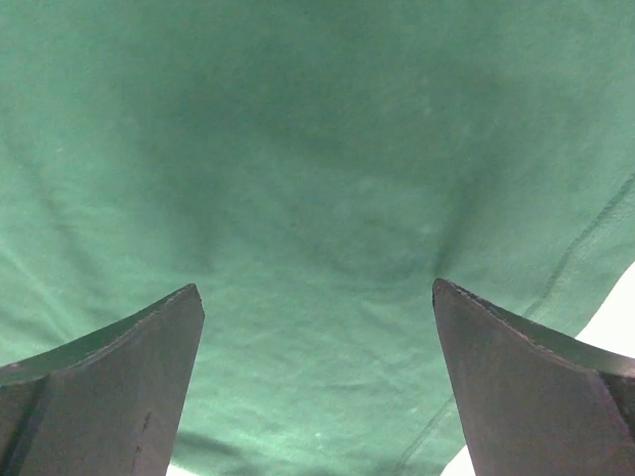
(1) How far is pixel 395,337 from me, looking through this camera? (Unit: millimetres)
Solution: around 165 millimetres
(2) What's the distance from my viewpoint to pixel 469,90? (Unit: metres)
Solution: around 0.120 metres
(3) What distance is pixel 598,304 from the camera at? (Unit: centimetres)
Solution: around 15.2 centimetres
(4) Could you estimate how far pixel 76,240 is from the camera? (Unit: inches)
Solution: around 6.1 inches
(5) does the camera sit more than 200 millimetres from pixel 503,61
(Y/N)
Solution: N
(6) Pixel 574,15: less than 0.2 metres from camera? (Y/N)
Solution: Y
